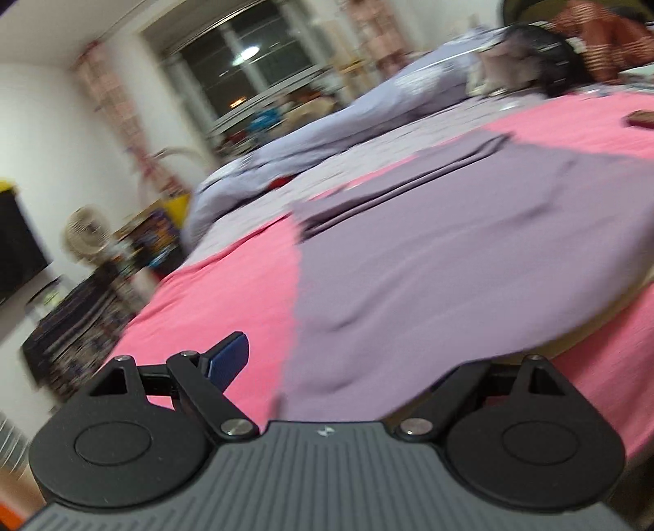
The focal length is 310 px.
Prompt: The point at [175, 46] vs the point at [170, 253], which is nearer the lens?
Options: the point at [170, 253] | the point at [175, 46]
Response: the point at [170, 253]

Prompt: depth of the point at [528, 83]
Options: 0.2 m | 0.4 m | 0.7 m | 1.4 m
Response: 0.7 m

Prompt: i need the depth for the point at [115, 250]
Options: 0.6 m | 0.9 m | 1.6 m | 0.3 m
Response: 1.6 m

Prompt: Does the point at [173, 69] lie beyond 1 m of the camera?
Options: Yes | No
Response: Yes

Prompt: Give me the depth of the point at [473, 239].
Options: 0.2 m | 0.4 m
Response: 0.2 m

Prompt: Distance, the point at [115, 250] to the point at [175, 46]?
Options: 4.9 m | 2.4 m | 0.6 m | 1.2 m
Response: 2.4 m

